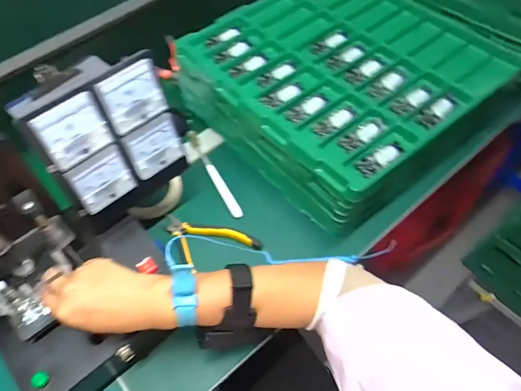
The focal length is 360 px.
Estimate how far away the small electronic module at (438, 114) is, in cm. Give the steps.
Endpoints: (419, 125), (452, 98)
Physical size ≈ 5.9 cm
Size in the image = √((452 - 419)² + (125 - 98)²) = 43 px
Distance from the camera = focal length × physical size / size in the image = 360 × 5.9 / 43 = 49.4 cm
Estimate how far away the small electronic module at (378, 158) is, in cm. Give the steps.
Endpoints: (359, 172), (399, 146)
Physical size ≈ 6.2 cm
Size in the image = √((399 - 359)² + (172 - 146)²) = 48 px
Distance from the camera = focal length × physical size / size in the image = 360 × 6.2 / 48 = 46.5 cm
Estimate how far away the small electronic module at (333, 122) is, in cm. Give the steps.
Endpoints: (314, 133), (354, 111)
Physical size ≈ 6.2 cm
Size in the image = √((354 - 314)² + (133 - 111)²) = 46 px
Distance from the camera = focal length × physical size / size in the image = 360 × 6.2 / 46 = 48.5 cm
